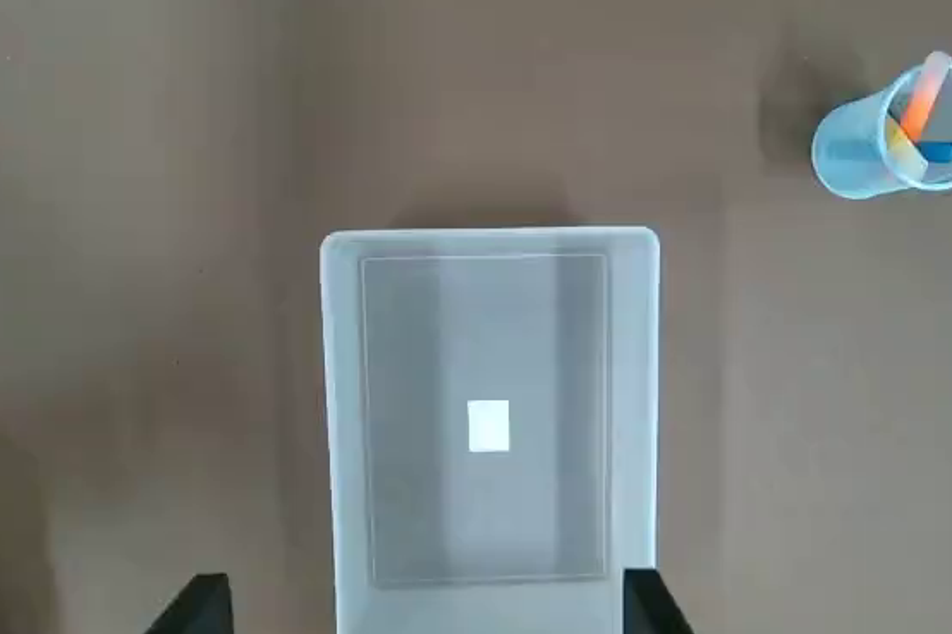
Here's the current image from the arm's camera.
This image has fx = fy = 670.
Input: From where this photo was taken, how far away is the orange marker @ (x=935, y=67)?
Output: 45.8 cm
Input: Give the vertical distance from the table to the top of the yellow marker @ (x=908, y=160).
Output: 8.9 cm
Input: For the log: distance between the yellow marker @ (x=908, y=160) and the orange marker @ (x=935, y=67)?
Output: 6.2 cm
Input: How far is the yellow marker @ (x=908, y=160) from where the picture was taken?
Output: 47.9 cm
